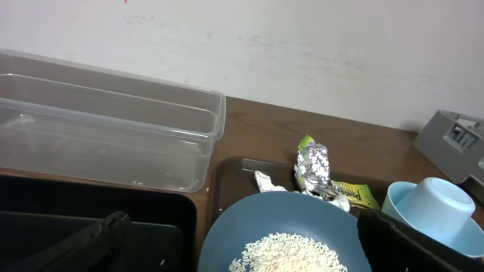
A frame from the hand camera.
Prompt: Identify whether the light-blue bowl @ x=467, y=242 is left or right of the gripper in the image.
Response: right

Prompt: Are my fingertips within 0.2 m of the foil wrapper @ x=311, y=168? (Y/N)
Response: N.

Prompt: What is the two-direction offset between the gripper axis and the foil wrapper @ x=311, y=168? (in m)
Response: right: 0.101 / down: 0.131

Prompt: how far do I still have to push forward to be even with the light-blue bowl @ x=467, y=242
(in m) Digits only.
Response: 0.146

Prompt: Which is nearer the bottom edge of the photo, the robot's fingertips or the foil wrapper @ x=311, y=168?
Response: The robot's fingertips.

